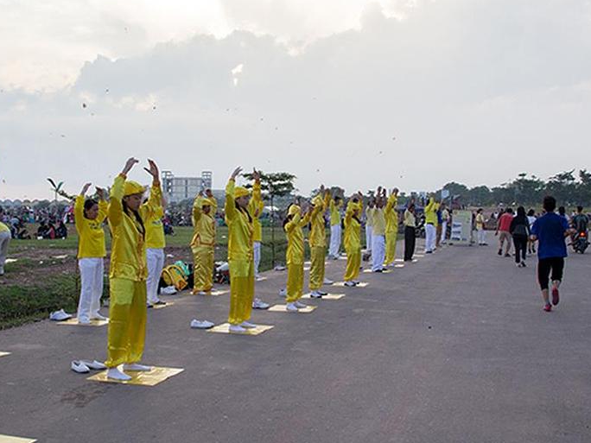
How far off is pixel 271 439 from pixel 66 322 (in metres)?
5.96

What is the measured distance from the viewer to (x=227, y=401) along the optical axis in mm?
5876

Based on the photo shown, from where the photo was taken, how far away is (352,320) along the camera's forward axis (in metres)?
10.2

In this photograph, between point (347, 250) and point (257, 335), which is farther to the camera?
point (347, 250)

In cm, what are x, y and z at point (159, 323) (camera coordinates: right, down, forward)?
(-205, 153, 989)

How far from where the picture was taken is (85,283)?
386 inches

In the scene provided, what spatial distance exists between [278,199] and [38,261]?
29.1m

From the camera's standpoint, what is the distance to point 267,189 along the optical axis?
4021cm

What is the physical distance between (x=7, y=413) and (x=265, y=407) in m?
2.17

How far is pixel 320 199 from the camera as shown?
40.3ft

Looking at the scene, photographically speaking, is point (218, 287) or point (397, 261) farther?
point (397, 261)

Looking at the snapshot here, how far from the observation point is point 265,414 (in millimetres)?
5498

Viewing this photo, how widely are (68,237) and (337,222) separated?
19.6 m

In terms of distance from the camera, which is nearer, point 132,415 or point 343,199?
point 132,415

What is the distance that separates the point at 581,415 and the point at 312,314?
5679mm

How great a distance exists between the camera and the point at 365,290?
46.2 feet

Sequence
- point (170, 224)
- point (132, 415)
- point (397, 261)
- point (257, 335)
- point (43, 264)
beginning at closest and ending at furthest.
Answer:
1. point (132, 415)
2. point (257, 335)
3. point (43, 264)
4. point (397, 261)
5. point (170, 224)

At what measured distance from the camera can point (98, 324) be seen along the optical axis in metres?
9.69

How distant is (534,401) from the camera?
5.91 metres

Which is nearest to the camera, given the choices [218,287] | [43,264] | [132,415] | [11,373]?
[132,415]

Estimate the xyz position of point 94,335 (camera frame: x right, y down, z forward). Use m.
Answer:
(-2.71, 1.54, 8.88)

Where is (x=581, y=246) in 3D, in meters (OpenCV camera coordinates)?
(11.15, 0.98, 25.49)

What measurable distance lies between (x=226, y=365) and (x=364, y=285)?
8.17 metres
